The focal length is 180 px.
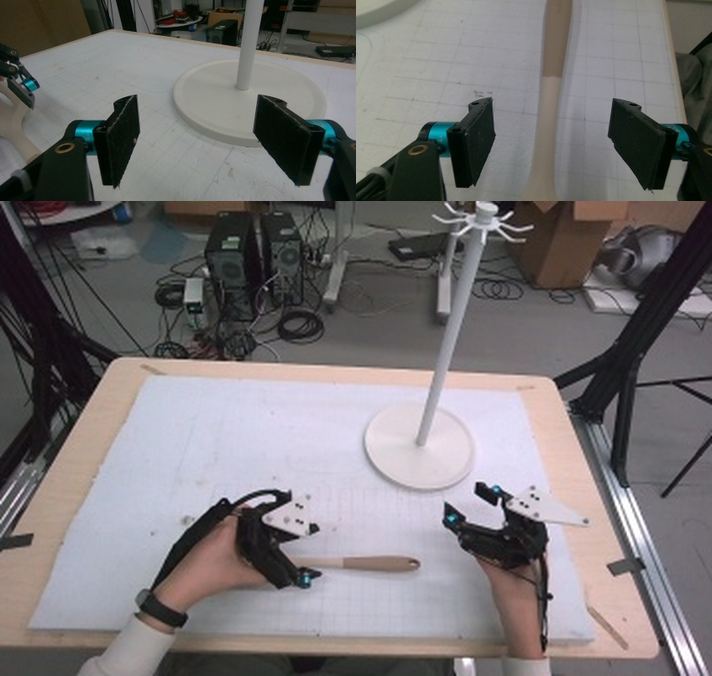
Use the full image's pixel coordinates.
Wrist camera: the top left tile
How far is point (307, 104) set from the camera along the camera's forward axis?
0.227 m

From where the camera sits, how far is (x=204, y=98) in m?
0.256

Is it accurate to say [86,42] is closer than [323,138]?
No

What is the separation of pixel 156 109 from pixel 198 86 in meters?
0.073

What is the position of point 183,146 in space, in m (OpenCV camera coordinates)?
(0.006, 0.052, 0.206)

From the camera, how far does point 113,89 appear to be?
1.047 ft

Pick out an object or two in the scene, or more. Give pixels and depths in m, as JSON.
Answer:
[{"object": "white stand", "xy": [252, 101], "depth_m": 0.243}]

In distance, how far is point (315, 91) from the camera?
0.247 metres

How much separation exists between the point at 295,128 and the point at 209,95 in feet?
0.626

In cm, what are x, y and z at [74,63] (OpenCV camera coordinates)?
(-24.9, -8.7, 43.5)

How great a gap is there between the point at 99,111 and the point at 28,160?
0.327ft

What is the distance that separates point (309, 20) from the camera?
1.527 metres

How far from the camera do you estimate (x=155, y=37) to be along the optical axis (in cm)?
55.1

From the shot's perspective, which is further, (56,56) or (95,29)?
(95,29)

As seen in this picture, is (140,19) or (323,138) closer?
(323,138)

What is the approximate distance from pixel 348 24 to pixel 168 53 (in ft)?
5.508

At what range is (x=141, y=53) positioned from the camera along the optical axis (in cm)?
45.6

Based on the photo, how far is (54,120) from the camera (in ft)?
0.867
